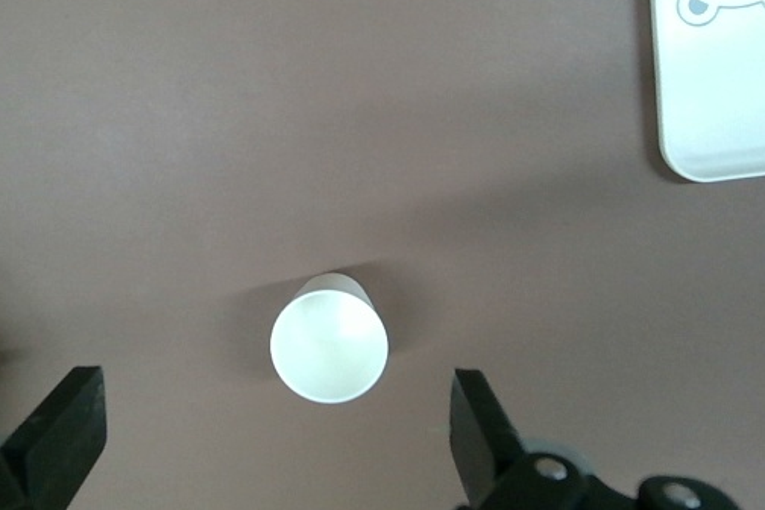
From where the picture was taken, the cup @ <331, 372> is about 38.5 centimeters away.
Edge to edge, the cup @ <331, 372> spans 7.7 centimeters.
